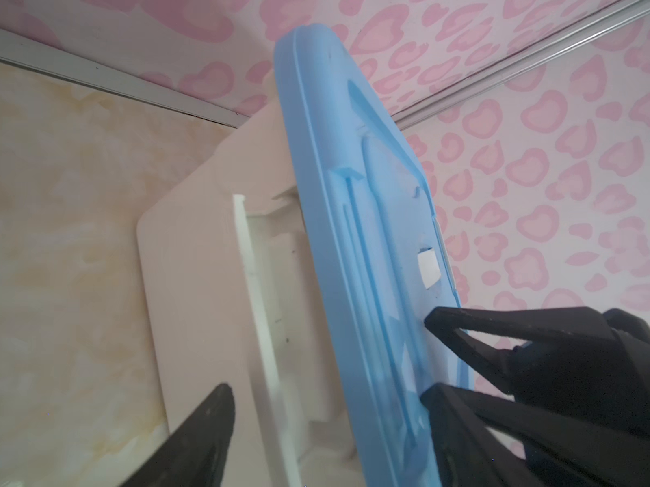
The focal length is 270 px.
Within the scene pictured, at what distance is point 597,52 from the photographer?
0.472m

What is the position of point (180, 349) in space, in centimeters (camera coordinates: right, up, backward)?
(-9.0, -6.2, -17.2)

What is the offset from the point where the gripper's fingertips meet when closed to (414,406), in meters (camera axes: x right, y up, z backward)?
(0.035, -0.010, -0.013)

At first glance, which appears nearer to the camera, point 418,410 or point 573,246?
point 418,410

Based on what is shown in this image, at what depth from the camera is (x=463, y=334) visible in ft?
0.492

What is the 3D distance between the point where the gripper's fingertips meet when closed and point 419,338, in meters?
0.068

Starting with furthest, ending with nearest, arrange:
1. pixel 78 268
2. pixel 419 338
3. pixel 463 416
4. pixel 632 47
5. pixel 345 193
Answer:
pixel 632 47, pixel 78 268, pixel 419 338, pixel 345 193, pixel 463 416

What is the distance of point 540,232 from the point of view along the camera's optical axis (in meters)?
0.554

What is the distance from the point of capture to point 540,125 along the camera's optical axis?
52.4cm

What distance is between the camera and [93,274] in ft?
0.584

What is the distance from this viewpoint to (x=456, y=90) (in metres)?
0.545

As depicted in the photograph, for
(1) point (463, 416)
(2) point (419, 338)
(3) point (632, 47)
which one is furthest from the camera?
(3) point (632, 47)

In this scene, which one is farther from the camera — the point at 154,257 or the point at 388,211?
the point at 154,257

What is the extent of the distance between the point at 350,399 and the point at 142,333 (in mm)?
171

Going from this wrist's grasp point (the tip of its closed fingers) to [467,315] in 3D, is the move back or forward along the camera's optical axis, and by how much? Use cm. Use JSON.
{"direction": "forward", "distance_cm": 4.3}

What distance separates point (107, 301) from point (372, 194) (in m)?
0.182

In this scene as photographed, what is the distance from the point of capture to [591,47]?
47.4 cm

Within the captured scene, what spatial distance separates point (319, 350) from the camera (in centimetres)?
10.4

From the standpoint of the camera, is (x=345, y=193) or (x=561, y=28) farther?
(x=561, y=28)

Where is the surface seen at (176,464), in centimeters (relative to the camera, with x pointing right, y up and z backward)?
(-3.4, -4.7, -6.3)

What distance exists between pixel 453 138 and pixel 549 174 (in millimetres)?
194

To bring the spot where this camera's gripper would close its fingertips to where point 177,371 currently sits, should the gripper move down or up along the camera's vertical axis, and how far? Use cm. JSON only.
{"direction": "down", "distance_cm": 2.6}

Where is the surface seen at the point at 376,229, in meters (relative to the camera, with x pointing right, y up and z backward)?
(0.025, 0.006, -0.132)

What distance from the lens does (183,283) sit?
16.8 centimetres

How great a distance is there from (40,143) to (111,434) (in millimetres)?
173

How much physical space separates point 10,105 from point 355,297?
0.229 metres

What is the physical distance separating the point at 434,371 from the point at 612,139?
0.620 m
